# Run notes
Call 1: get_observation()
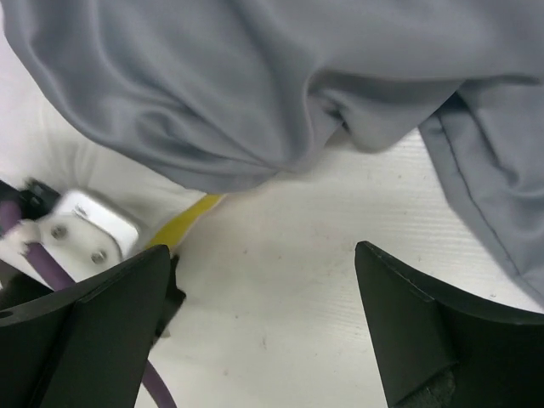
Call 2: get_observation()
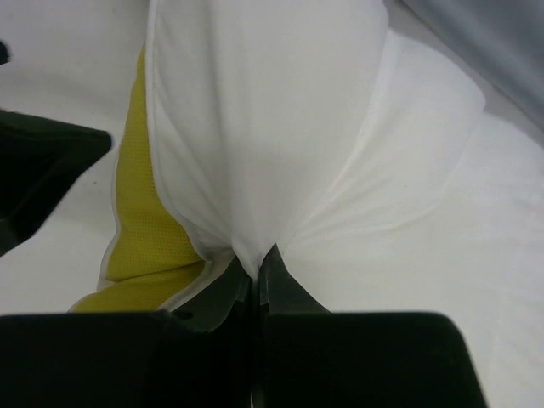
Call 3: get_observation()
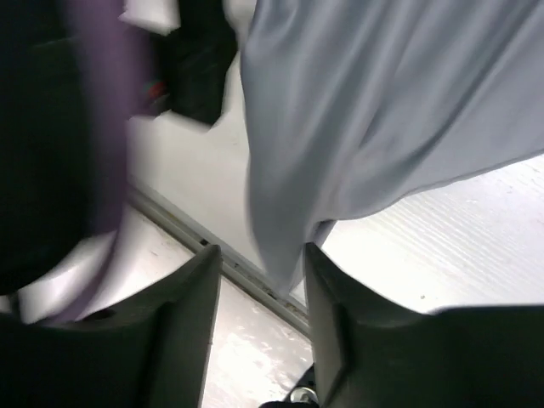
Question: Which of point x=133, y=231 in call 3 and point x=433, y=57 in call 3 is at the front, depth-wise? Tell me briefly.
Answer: Point x=433, y=57 in call 3, it seems.

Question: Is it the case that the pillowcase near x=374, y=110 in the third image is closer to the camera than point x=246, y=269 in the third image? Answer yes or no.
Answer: yes

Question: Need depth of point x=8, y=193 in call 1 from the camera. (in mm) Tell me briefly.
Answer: Roughly 201 mm from the viewpoint.

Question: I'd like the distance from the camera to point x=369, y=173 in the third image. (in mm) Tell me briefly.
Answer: 286 mm.

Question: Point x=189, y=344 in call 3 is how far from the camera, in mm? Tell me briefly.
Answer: I'd say 88 mm.

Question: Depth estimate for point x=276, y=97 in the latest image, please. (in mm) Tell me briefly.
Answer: Close to 299 mm.

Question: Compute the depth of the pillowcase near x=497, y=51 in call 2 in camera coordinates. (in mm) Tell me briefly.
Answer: The depth is 267 mm.

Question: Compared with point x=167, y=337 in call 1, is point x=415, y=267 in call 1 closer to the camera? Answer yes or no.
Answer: yes

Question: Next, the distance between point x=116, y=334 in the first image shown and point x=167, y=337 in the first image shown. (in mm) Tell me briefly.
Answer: Close to 266 mm.

